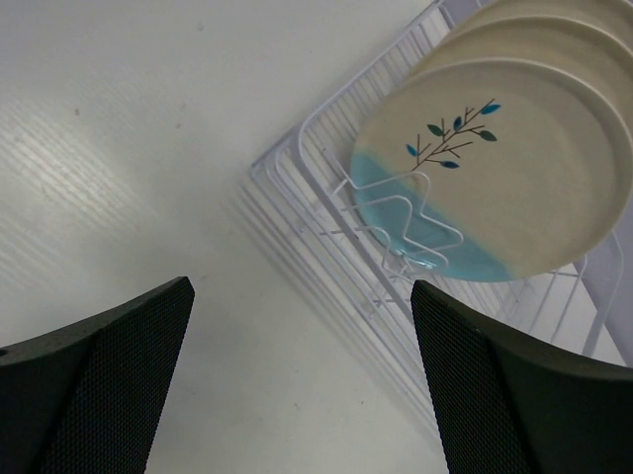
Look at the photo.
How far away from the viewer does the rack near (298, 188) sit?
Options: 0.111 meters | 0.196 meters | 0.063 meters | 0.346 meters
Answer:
0.346 meters
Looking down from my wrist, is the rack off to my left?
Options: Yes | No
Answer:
Yes
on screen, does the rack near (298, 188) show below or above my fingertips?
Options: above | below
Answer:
above
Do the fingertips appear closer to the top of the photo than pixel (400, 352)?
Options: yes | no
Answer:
yes
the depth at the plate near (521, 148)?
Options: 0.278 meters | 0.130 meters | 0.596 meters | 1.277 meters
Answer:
0.278 meters
